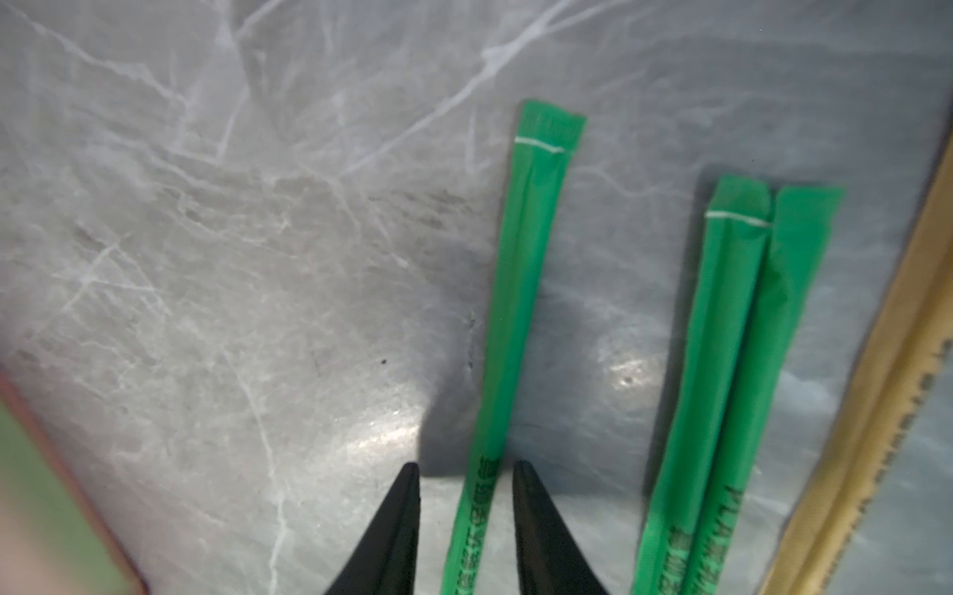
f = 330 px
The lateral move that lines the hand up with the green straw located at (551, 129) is 1.8 cm right.
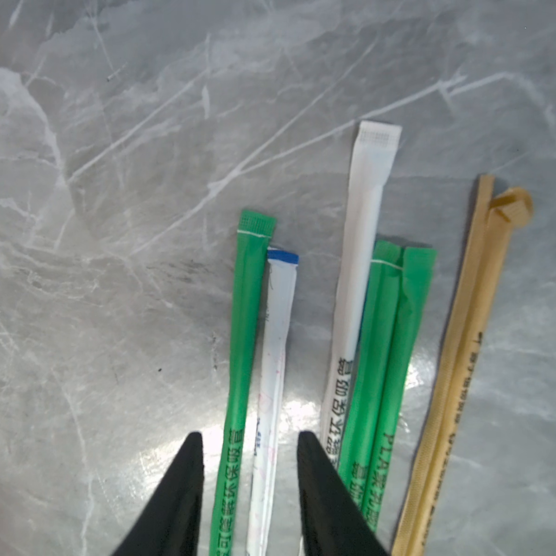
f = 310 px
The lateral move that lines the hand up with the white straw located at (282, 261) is 1.1 cm right.
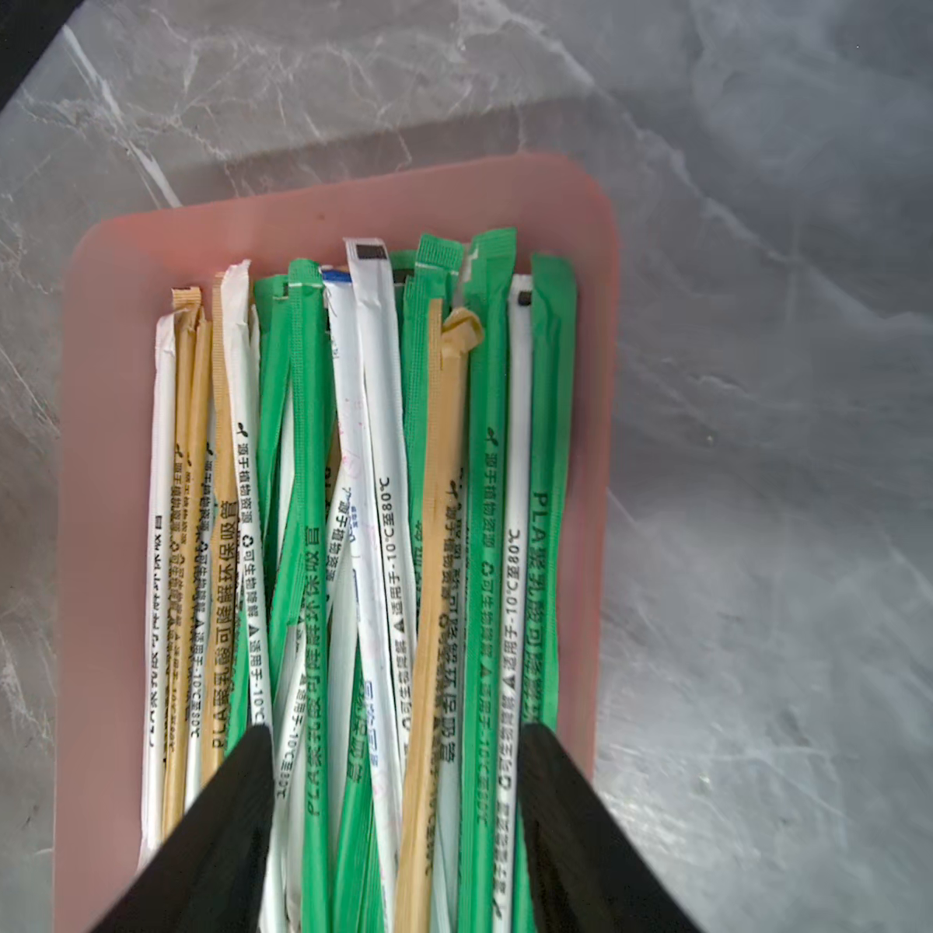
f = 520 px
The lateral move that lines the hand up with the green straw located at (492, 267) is 2.8 cm right.
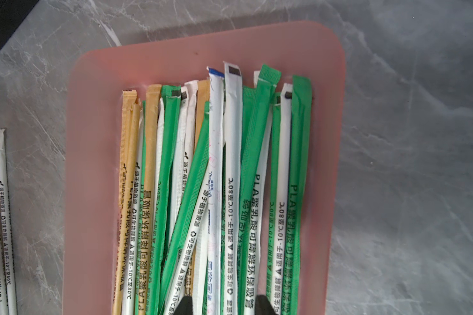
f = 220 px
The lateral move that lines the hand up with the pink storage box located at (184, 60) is 3.0 cm left.
